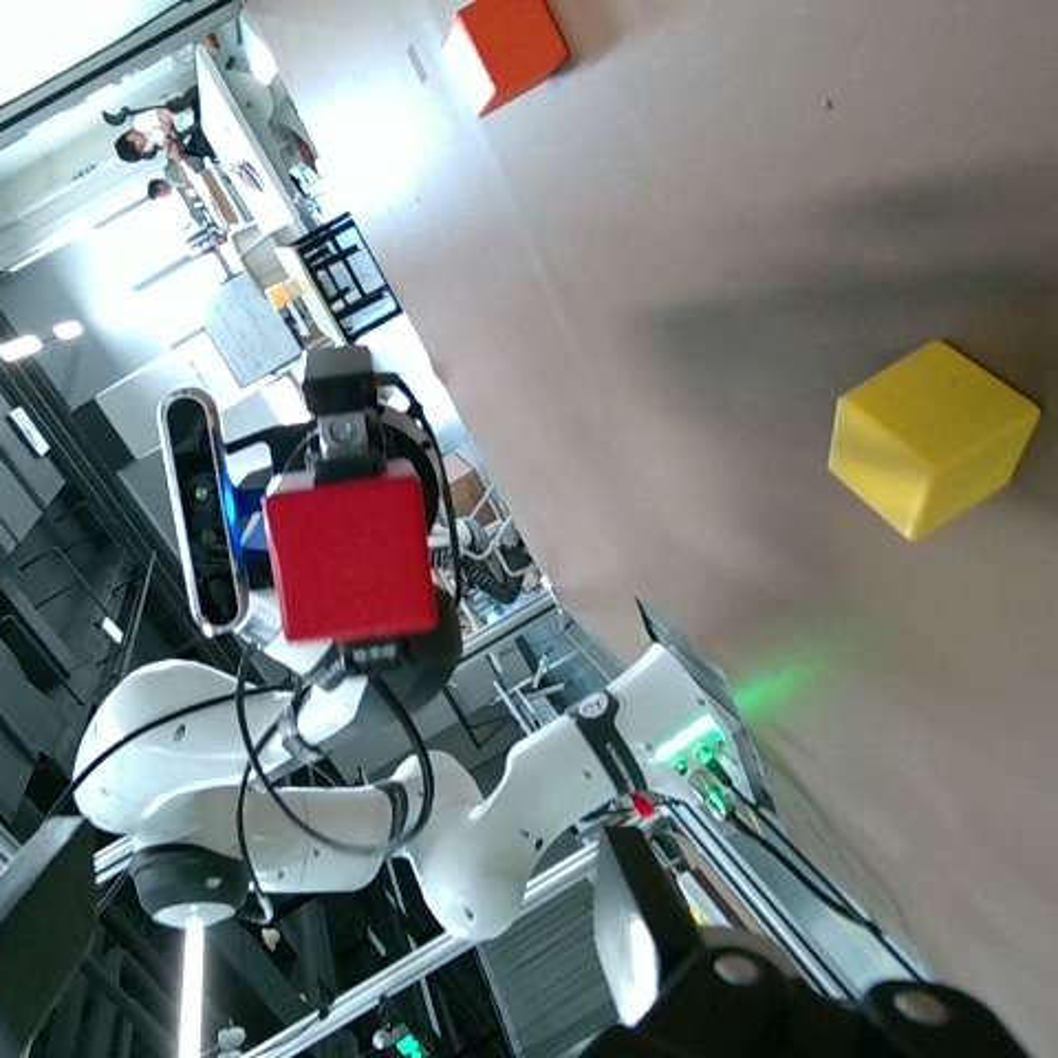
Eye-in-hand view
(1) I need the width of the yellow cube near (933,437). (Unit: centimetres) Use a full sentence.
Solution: The width across the yellow cube near (933,437) works out to 6.8 centimetres.
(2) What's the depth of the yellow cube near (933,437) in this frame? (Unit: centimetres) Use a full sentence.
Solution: The distance between the lens and the yellow cube near (933,437) is 31.1 centimetres.
